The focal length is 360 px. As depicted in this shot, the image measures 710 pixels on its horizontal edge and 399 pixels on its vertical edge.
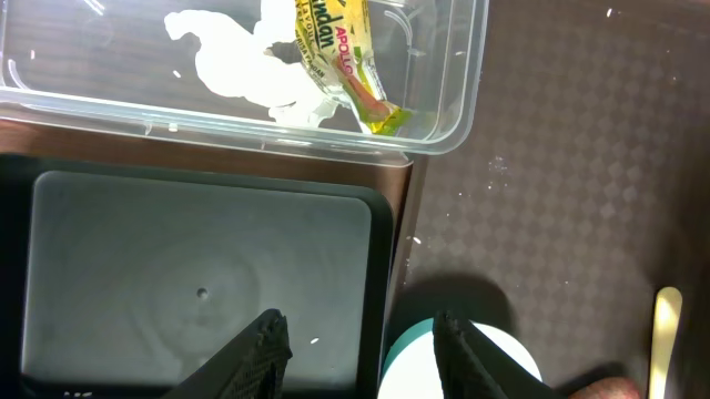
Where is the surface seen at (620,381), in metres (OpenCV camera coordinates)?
(0.215, 0.149, 0.292)

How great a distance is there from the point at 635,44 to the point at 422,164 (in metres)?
0.212

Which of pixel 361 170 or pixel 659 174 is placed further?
pixel 659 174

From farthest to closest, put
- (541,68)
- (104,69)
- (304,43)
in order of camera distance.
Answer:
(541,68)
(104,69)
(304,43)

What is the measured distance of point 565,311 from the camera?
0.997 ft

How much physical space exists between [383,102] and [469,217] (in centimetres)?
11.6

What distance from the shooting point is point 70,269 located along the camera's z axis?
0.861ft

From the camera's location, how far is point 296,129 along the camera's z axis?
7.87 inches

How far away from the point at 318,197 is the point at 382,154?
0.059m

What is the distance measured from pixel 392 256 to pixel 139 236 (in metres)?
0.192

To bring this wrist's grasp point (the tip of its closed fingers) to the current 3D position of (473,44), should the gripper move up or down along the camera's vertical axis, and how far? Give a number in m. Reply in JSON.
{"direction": "up", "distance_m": 0.112}

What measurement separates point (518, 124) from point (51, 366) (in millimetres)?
404

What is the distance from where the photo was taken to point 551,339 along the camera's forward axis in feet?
0.995

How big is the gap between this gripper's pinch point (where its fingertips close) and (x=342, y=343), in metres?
0.206

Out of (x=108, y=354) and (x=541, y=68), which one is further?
(x=541, y=68)

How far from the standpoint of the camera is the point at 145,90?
26.4cm

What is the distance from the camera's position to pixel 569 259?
0.303 metres

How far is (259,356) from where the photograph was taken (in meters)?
0.071

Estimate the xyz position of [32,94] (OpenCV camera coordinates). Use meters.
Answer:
(-0.228, -0.074, 0.250)

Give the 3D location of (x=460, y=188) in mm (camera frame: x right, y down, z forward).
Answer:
(83, -9, 291)

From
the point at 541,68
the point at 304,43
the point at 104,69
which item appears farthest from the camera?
the point at 541,68

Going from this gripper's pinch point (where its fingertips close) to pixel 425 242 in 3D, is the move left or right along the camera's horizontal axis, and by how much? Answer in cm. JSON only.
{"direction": "right", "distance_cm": 5.5}

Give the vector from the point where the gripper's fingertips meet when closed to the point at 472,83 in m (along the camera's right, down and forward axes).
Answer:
(0.059, -0.093, 0.087)

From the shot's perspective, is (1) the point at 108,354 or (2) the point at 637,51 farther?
(2) the point at 637,51

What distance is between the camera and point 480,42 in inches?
7.16

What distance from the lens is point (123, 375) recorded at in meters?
0.269

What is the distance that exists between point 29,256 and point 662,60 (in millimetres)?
526
